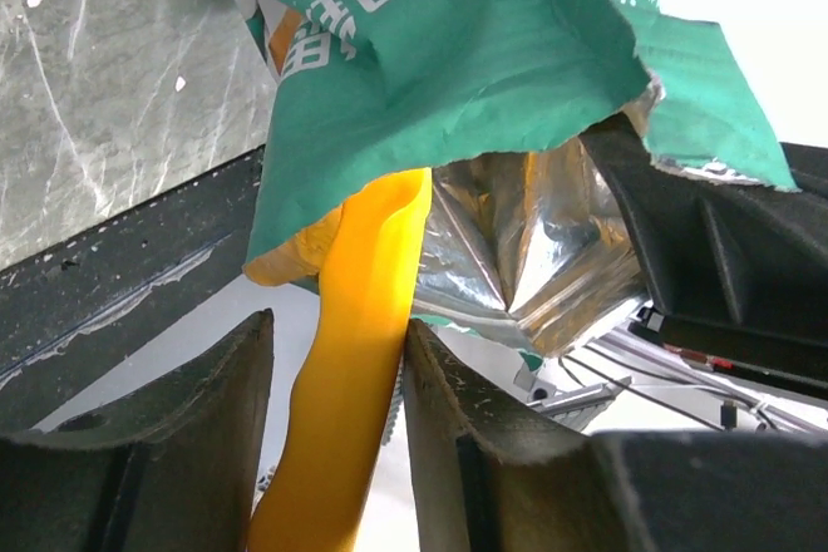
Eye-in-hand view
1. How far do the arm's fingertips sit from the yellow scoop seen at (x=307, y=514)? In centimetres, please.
4.9 centimetres away.
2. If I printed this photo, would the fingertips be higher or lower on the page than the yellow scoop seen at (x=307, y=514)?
The fingertips are higher in the photo.
